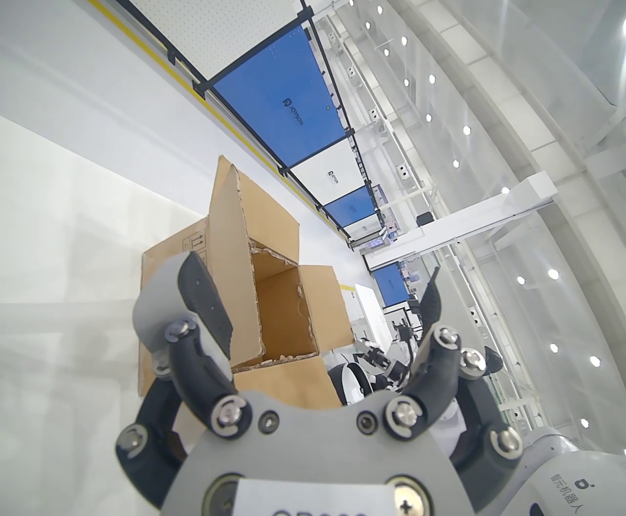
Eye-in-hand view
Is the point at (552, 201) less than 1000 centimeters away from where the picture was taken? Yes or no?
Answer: yes
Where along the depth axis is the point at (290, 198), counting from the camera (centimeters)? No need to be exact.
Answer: 336 centimeters
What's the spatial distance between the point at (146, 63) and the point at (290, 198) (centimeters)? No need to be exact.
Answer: 208 centimeters
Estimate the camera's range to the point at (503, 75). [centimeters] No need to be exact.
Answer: 659 centimeters
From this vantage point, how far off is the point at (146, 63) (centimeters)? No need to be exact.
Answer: 150 centimeters
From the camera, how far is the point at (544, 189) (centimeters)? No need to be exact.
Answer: 568 centimeters
